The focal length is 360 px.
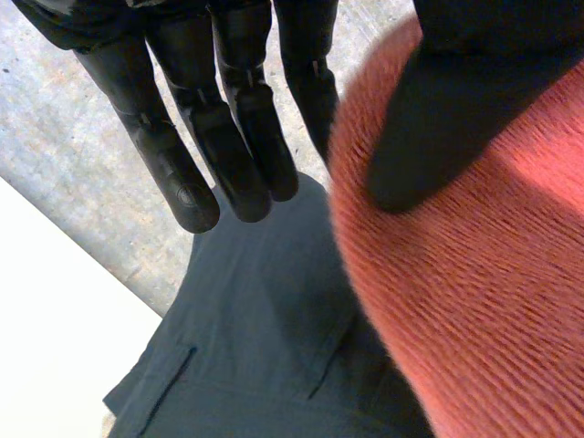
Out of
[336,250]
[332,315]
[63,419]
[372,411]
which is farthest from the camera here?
[63,419]

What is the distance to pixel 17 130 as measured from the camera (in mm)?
533

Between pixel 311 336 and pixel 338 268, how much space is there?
41 mm

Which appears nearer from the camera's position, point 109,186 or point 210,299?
point 210,299

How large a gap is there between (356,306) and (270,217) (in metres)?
0.088

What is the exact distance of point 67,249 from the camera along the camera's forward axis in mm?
544

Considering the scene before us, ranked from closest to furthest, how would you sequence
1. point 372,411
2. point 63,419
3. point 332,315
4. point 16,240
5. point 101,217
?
point 372,411 → point 332,315 → point 63,419 → point 16,240 → point 101,217

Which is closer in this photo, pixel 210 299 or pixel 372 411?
pixel 372 411

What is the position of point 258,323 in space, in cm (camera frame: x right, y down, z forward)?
(-1.7, 5.1, 18.1)

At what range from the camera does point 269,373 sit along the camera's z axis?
16.0cm

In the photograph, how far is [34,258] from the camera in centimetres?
48.7

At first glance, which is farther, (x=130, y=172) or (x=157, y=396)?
(x=130, y=172)

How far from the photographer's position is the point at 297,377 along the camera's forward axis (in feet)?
0.505

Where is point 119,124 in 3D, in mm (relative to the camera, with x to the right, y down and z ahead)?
(-265, -149, 543)

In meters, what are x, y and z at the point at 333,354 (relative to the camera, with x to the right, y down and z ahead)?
(0.018, 0.058, 0.157)

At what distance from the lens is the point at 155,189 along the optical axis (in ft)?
1.871

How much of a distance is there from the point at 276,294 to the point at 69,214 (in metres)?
0.517

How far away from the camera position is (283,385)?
15.3 centimetres

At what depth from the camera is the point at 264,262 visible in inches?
8.15

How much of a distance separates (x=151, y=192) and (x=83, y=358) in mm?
254

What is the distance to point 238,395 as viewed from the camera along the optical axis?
0.159 metres

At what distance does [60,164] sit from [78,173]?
0.092 feet

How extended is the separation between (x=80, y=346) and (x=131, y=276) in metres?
0.161
